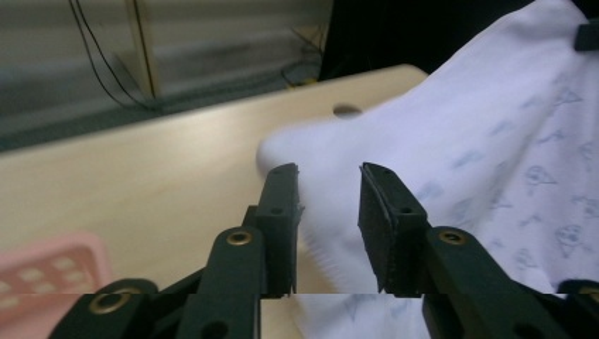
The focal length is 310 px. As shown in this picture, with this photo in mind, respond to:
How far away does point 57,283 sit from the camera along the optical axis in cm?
18.9

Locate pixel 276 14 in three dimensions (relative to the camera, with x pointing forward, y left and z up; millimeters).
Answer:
(1590, 123, 807)

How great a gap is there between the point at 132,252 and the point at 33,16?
3.687ft

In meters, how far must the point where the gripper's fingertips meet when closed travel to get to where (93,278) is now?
0.173

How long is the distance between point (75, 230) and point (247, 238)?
0.899 feet

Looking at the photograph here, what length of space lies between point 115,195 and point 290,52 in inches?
72.84

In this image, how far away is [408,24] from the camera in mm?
1183

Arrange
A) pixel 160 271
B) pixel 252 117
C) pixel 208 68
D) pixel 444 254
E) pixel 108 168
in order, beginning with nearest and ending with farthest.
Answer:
1. pixel 444 254
2. pixel 160 271
3. pixel 108 168
4. pixel 252 117
5. pixel 208 68

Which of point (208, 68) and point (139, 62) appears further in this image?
point (208, 68)

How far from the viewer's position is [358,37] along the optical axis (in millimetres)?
1334

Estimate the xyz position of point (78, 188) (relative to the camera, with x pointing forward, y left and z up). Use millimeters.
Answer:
(298, 217, -18)

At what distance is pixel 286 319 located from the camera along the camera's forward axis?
247 mm

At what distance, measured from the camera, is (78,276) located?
0.195 m

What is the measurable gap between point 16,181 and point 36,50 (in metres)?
1.025

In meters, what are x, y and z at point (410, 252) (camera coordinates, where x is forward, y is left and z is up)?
(0.074, -0.027, -0.020)

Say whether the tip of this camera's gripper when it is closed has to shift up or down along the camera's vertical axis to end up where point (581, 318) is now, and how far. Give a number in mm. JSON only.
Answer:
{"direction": "down", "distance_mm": 18}

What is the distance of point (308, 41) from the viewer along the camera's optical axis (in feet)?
6.656

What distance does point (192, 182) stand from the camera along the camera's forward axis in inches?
12.86

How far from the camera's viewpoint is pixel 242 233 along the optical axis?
0.071m

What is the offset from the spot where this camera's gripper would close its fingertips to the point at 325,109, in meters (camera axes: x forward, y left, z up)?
(0.352, -0.030, 0.099)

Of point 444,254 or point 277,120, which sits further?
point 277,120

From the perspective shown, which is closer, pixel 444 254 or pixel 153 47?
pixel 444 254

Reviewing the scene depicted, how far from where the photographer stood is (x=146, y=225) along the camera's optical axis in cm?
28.4

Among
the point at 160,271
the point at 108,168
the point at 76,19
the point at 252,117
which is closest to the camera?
the point at 160,271

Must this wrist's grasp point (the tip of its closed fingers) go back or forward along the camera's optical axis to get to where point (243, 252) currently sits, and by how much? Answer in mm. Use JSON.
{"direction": "back", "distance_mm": 48}

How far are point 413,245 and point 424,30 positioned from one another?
1.293 meters

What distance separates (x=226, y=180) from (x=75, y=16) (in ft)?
3.610
